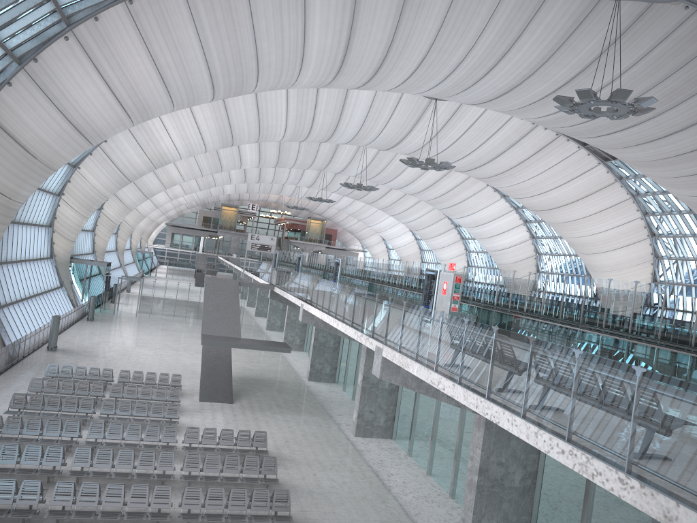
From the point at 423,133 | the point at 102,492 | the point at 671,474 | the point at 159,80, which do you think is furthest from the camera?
the point at 423,133

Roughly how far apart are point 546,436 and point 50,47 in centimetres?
2266

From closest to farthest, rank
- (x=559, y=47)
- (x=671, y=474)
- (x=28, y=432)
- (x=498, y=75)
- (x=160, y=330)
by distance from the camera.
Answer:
(x=671, y=474)
(x=28, y=432)
(x=559, y=47)
(x=498, y=75)
(x=160, y=330)

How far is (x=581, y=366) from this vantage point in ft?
22.2

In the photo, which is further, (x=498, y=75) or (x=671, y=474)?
(x=498, y=75)

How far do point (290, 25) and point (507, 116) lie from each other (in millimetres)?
24116

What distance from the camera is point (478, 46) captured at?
28.3 m

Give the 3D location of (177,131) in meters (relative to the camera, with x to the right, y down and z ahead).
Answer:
(-12.12, -9.18, 42.75)

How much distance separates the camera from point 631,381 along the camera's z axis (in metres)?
6.01

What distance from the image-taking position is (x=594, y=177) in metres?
49.0

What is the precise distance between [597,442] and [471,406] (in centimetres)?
293

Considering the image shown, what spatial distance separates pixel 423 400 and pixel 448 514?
5035 millimetres

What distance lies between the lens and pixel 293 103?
1702 inches

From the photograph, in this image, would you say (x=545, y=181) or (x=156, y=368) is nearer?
(x=156, y=368)

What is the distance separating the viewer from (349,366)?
104 feet

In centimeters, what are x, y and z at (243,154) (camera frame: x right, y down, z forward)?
(-1087, -1108, 6241)

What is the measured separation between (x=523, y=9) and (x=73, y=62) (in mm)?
18750

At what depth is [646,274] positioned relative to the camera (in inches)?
2119

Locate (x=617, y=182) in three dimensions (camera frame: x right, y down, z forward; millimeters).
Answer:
(21716, -6413, 48816)

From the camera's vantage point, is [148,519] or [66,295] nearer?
[148,519]

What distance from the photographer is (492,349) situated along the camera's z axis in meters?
8.75

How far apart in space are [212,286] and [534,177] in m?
31.9

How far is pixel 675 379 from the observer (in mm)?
5480
